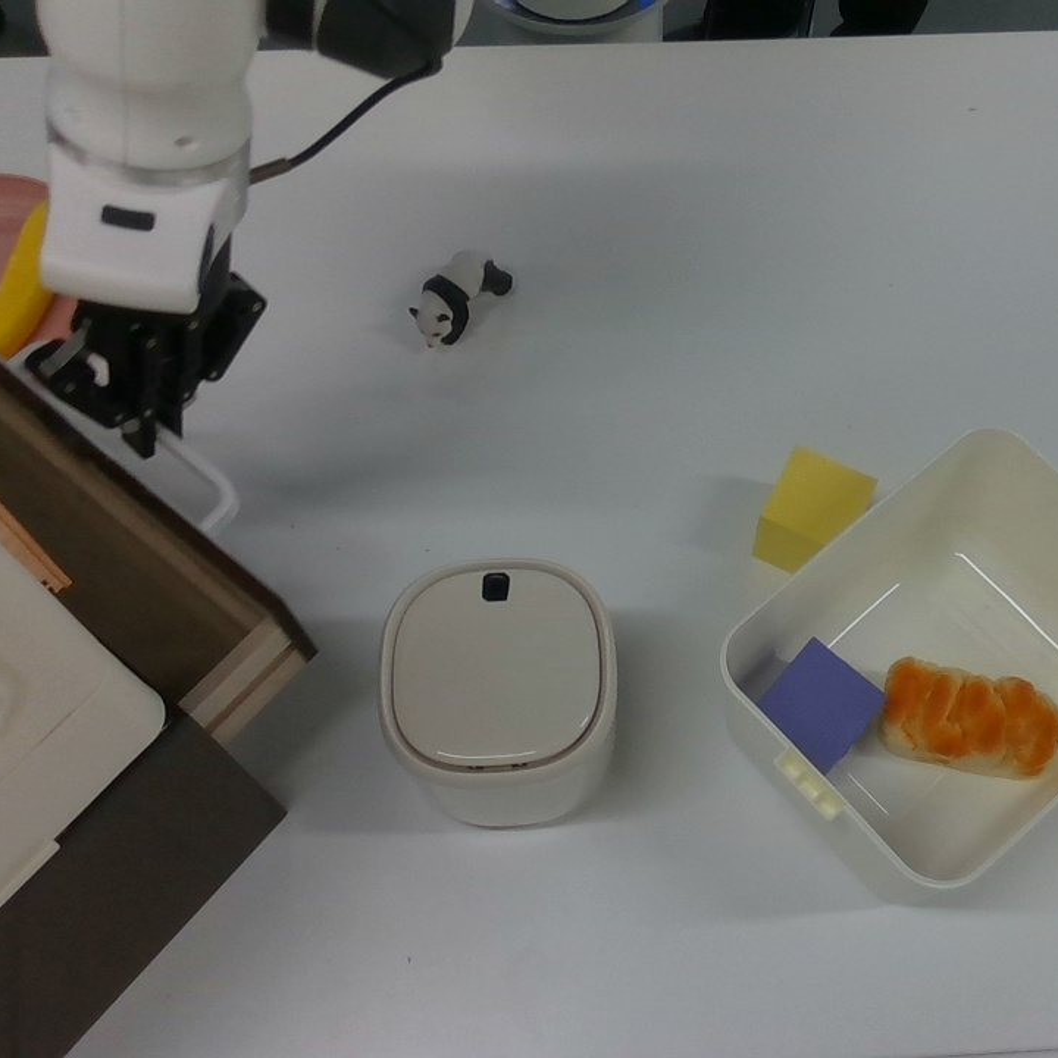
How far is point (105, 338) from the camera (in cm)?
65.4
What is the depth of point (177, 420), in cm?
75.0
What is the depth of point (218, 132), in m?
0.570
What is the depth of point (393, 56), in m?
0.609
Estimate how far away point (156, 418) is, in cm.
76.1
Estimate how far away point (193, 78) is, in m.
0.534
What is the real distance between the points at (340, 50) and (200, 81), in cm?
9.8
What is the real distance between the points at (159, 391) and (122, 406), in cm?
3.6
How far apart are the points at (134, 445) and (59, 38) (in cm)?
27.3
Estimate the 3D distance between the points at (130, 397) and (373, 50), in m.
0.237
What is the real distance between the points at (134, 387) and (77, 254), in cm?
15.3
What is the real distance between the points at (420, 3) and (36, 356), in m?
0.263
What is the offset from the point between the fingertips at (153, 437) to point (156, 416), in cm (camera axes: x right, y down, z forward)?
0.2, -1.2, -0.1
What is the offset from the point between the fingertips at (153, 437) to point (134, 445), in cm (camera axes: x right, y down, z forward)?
-0.3, 0.6, -1.9
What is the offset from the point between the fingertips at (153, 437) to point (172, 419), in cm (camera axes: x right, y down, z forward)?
1.6, -0.9, -1.3
